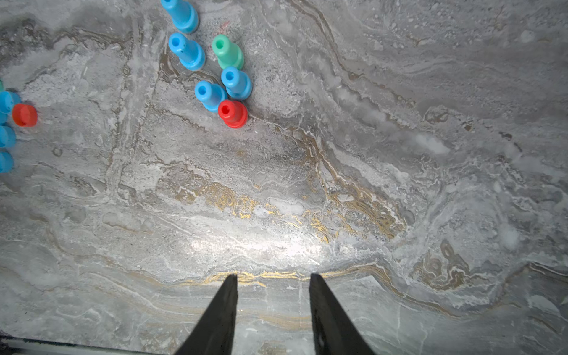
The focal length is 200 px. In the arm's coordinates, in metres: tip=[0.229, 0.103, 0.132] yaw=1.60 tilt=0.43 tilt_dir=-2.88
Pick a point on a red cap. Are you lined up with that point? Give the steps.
Red cap: at (233, 112)
Spot straight below the gripper: (288, 217)
Error right in the image ≈ -0.049 m
Error up in the image ≈ 0.098 m
Image right, in the arm's axes = (cos(yaw), sin(yaw)) = (cos(1.60), sin(1.60)) = (-0.029, 1.000)
Image up, in the arm's axes = (-sin(yaw), cos(yaw)) = (-1.000, -0.029)
Move = error right × image right + error up × image up = -0.049 × (-0.029, 1.000) + 0.098 × (-1.000, -0.029) = (-0.097, -0.052) m
Goal = tip + move = (0.229, 0.103) + (-0.097, -0.052) = (0.132, 0.051) m
Length of the move = √((-0.097)² + (-0.052)²) = 0.110 m
Lined up (within 0.02 m)? 0.110 ≥ 0.02, so no
